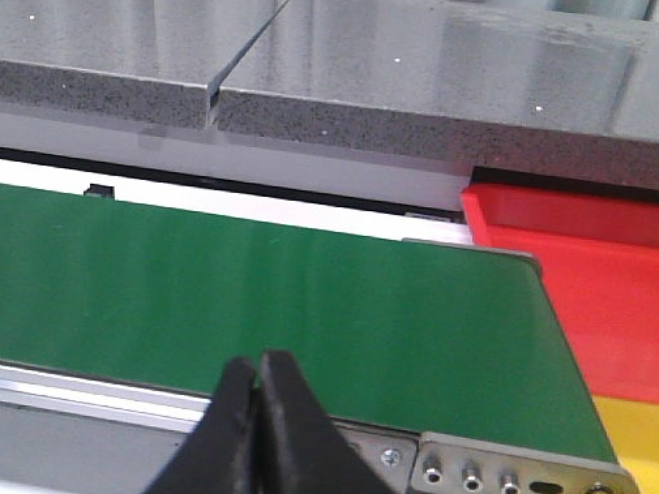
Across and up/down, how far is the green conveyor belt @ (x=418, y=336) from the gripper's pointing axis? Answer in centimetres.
Shift 7.2 centimetres right and 8.0 centimetres down.

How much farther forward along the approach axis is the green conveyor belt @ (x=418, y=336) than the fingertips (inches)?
Around 6.5 inches to go.

